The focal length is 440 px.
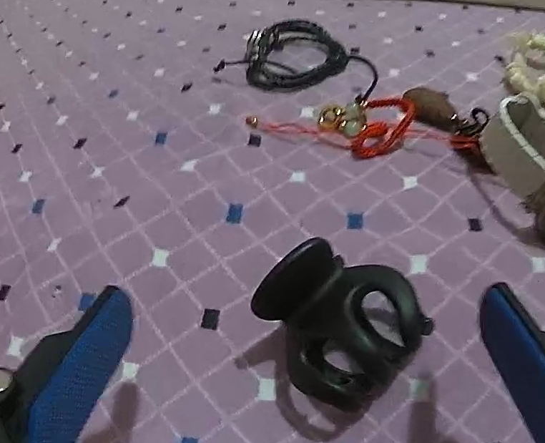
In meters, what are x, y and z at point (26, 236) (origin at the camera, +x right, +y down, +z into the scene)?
(-0.122, 0.011, 0.196)

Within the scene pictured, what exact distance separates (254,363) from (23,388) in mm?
94

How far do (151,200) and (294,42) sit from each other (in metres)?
0.16

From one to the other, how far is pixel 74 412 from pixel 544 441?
0.327 ft

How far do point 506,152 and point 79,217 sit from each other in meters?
0.20

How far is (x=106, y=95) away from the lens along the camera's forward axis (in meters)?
0.27

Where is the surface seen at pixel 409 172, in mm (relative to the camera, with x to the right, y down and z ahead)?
(65, -23, 203)

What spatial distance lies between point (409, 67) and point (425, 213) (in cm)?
12.7

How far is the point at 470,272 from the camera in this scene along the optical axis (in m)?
0.16

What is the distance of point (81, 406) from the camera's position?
88mm

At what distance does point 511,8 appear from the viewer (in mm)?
333

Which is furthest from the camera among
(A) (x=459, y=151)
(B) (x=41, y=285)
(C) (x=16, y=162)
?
(C) (x=16, y=162)

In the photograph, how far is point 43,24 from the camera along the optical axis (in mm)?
400

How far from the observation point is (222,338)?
0.528 feet

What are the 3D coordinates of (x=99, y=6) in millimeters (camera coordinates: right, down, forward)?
(-190, -222, 405)

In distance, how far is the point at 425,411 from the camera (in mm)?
136

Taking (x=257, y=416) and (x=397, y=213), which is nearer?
(x=257, y=416)

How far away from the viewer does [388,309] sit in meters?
0.15

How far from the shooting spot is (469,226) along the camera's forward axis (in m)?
0.18

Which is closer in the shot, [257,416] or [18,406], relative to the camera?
[18,406]

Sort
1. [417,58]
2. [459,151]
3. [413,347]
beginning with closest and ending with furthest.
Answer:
[413,347], [459,151], [417,58]

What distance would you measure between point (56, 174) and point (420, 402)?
20.9cm

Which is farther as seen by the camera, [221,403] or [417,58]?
[417,58]
